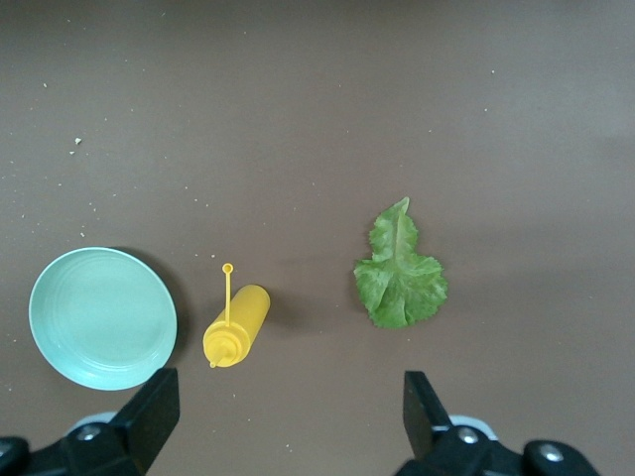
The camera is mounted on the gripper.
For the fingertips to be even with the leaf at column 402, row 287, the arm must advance 33 centimetres.
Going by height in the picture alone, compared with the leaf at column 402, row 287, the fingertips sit lower.
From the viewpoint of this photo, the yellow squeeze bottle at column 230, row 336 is 37 centimetres away.
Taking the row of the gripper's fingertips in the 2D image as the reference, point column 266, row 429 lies below it.
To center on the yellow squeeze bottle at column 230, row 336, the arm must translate left.
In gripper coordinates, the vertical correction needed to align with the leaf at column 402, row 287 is 4 centimetres down.
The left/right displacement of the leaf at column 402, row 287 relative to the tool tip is 12 centimetres right.
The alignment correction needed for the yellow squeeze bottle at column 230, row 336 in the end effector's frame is 7 centimetres left and 6 centimetres down.
